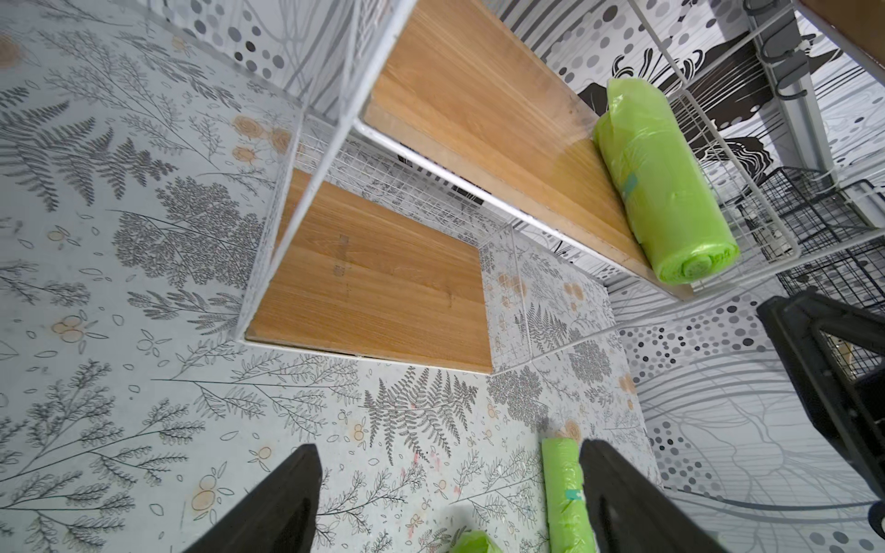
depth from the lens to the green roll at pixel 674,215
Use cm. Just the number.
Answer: 20.2
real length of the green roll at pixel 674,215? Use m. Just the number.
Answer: 0.156
